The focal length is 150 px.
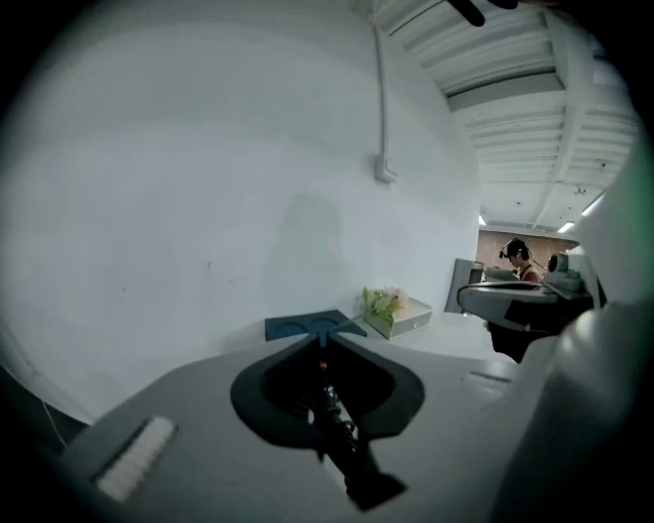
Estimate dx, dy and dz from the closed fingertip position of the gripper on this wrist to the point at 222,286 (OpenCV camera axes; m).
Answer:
(-0.256, 0.008, 0.218)

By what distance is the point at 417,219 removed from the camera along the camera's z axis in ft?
2.200

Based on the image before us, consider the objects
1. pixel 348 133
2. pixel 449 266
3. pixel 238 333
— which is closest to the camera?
pixel 238 333

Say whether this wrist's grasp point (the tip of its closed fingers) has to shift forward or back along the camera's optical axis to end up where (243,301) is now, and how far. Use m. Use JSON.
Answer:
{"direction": "forward", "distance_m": 0.248}

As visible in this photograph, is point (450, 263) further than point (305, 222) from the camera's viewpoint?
Yes

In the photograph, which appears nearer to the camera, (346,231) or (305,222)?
(305,222)

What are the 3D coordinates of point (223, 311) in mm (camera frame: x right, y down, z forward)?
(-255, 126, 334)

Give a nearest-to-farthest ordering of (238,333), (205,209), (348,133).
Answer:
(205,209), (238,333), (348,133)

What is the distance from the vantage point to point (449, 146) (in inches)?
32.43

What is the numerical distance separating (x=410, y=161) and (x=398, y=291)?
1.962 ft

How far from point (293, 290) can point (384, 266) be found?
1.225ft

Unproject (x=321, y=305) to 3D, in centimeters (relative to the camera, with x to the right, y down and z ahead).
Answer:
(-1.3, 14.3, 47.5)

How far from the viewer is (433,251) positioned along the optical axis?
31.93 inches

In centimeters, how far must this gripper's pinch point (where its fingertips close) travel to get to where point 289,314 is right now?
35.1

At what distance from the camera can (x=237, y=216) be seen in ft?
1.054

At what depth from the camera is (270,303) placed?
15.51 inches

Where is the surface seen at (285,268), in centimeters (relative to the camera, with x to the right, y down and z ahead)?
(-10.6, 1.9, 40.0)

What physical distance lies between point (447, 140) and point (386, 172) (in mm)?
984

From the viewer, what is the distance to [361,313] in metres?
0.571

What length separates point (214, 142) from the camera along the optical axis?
25.6 cm

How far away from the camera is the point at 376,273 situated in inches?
22.70

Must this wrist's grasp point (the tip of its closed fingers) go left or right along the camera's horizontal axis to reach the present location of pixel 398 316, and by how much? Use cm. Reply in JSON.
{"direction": "right", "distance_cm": 23.8}

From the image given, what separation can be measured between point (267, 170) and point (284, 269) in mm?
256

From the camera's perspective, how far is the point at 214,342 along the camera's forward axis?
0.327 m

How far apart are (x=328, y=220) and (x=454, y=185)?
1.165m

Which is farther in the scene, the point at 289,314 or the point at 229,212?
the point at 289,314

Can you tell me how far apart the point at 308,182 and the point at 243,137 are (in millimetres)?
201
